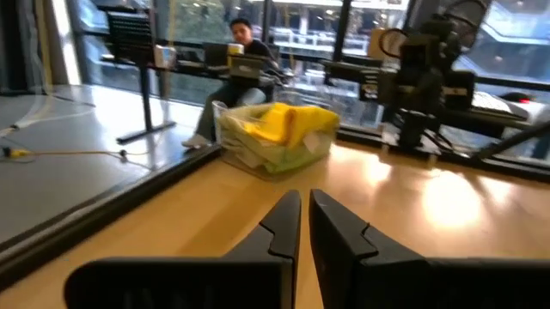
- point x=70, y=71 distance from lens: 4071 mm
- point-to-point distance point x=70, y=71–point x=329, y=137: 4870 mm
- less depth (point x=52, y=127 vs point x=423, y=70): point x=423, y=70
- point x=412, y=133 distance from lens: 639 mm
